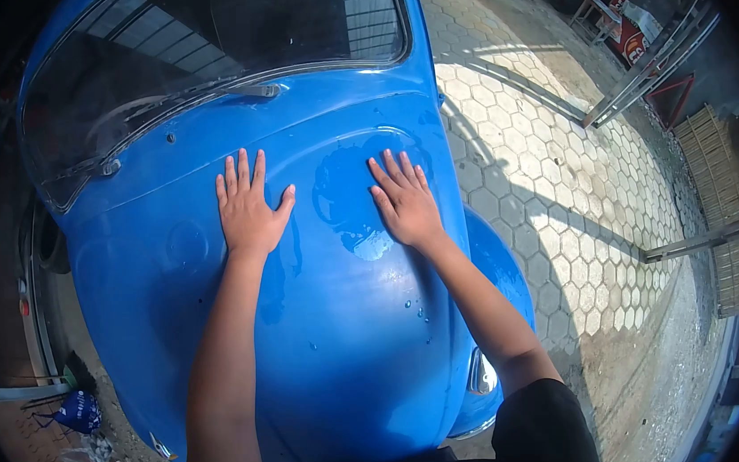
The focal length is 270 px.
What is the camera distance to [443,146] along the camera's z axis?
0.56m

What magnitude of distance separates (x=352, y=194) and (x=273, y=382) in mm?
365

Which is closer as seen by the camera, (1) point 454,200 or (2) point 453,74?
(1) point 454,200

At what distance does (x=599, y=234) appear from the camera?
155.6cm

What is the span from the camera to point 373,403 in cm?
45.6

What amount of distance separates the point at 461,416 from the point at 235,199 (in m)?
0.81

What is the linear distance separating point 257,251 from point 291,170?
15.6cm

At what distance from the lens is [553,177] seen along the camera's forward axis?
159.0 centimetres

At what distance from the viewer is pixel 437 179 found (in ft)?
1.72

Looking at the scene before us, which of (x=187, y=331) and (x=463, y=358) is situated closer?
(x=187, y=331)

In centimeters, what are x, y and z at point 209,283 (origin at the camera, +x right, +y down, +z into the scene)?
(-26.9, 8.8, 39.8)

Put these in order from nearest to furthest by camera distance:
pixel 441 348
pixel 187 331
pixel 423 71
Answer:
pixel 187 331
pixel 441 348
pixel 423 71

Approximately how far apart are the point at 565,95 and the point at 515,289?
2.27m

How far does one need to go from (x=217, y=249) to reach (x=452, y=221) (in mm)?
441

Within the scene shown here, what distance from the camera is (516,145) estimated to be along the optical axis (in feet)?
5.31

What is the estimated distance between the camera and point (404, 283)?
47.8 centimetres

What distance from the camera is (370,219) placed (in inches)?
18.58

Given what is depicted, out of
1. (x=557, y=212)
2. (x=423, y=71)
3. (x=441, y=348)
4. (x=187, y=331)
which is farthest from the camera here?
(x=557, y=212)

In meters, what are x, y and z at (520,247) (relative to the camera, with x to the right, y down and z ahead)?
(0.899, 0.094, 1.453)

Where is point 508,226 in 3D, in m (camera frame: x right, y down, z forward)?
(0.829, -0.026, 1.481)

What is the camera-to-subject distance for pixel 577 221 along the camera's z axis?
156.4 centimetres

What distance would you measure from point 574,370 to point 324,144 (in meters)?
2.08

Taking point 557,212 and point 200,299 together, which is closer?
point 200,299
